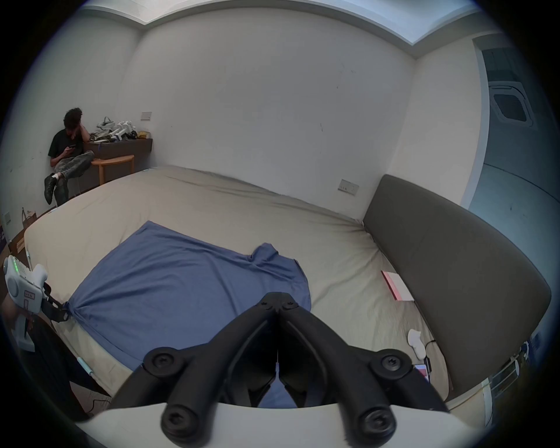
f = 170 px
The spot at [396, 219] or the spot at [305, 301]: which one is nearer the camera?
the spot at [305, 301]
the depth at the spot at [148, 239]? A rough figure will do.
49 centimetres
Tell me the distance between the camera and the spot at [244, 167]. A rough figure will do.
134 centimetres
